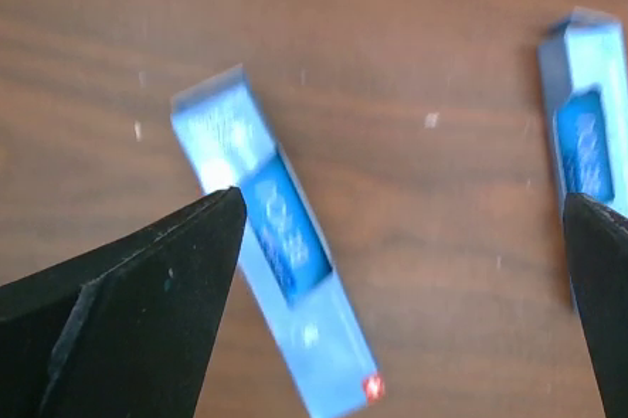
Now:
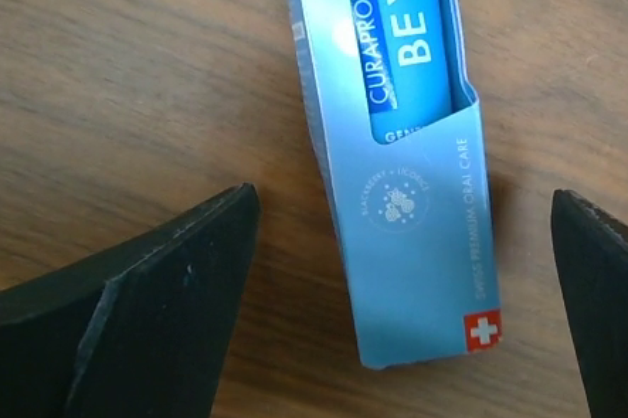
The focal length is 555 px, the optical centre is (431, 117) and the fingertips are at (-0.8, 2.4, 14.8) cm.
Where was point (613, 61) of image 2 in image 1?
[416, 213]
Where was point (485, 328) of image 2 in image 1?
[374, 385]
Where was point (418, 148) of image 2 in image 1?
[311, 304]
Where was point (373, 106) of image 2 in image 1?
[284, 290]
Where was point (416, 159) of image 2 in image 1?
[312, 309]
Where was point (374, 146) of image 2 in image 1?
[289, 313]
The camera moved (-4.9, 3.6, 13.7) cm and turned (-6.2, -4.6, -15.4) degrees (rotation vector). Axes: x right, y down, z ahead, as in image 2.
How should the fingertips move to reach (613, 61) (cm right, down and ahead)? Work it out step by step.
Same point in image 1: (416, 213)
Lens distortion: small
Without the rotation = (416, 213) rotated by (6.2, 4.6, 15.4) degrees = (443, 151)
Shift in x = 443 − 613 = -170 px
Pixels from centre = 443 − 431 = 12 px
Depth = (focal length × move right − pixels from centre × move ahead) ÷ shift = (555 × (-4.9) − 12 × 13.7) ÷ (-170) = (-2719.5 − 164.4) ÷ (-170) = -2883.9 ÷ (-170) = 17.0 cm
Right of the camera = (x − centre x) × depth ÷ focal length = (613 − 431) × 17.0 ÷ 555 = 5.6 cm
Down from the camera = (y − centre y) × depth ÷ focal length = (61 − 117) × 17.0 ÷ 555 = -1.7 cm
From the fingertips = (right, down, depth) − fingertips = (5.6, -1.7, 17.0) − (-0.8, 2.4, 14.8) = (6.4, -4.1, 2.2) cm
Between the fingers? no
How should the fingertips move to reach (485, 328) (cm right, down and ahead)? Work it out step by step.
Same point in image 1: (374, 385)
Lens distortion: small
Without the rotation = (374, 385) rotated by (6.2, 4.6, 15.4) degrees = (362, 296)
Shift in x = 362 − 485 = -123 px
Pixels from centre = 362 − 431 = -69 px
Depth = (focal length × move right − pixels from centre × move ahead) ÷ shift = (555 × (-4.9) − (-69) × 13.7) ÷ (-123) = (-2719.5 − (-945.3)) ÷ (-123) = -1774.2 ÷ (-123) = 14.4 cm
Right of the camera = (x − centre x) × depth ÷ focal length = (485 − 431) × 14.4 ÷ 555 = 1.4 cm
Down from the camera = (y − centre y) × depth ÷ focal length = (328 − 117) × 14.4 ÷ 555 = 5.5 cm
From the fingertips = (right, down, depth) − fingertips = (1.4, 5.5, 14.4) − (-0.8, 2.4, 14.8) = (2.2, 3.1, -0.4) cm
Between the fingers? maybe
